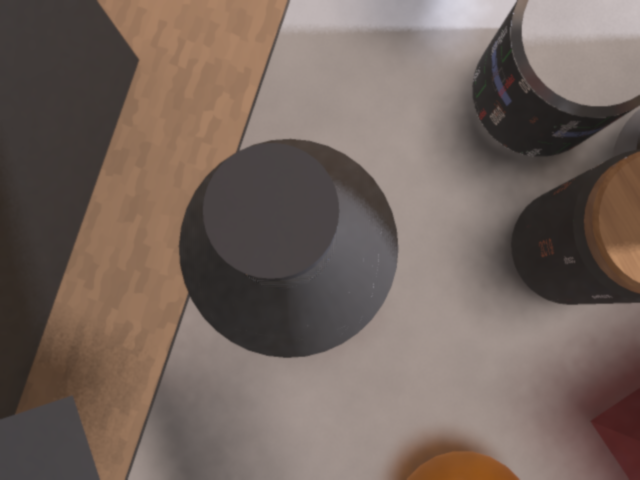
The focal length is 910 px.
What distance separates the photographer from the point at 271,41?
1296 mm

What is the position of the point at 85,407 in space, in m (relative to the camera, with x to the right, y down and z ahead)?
(-0.323, 0.231, 1.256)

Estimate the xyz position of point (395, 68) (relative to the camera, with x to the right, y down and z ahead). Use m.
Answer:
(0.042, -0.096, 0.509)

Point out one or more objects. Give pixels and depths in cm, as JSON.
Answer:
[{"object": "bottle", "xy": [283, 237], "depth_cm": 20.0}]

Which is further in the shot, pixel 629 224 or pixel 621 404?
pixel 621 404

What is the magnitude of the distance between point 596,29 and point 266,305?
0.22 metres

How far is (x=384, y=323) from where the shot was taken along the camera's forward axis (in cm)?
49.8

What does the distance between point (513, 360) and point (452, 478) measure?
8.7 cm

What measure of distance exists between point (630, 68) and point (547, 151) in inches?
3.65

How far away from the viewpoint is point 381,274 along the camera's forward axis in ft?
0.99

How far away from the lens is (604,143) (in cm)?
50.6

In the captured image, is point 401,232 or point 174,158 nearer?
point 401,232

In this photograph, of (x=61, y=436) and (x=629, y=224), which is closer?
(x=629, y=224)

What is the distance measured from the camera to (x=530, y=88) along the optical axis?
0.40 m

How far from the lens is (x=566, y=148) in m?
0.48

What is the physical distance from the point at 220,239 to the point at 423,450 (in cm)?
32.4

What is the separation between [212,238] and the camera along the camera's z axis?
0.20 metres

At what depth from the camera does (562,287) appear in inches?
17.00
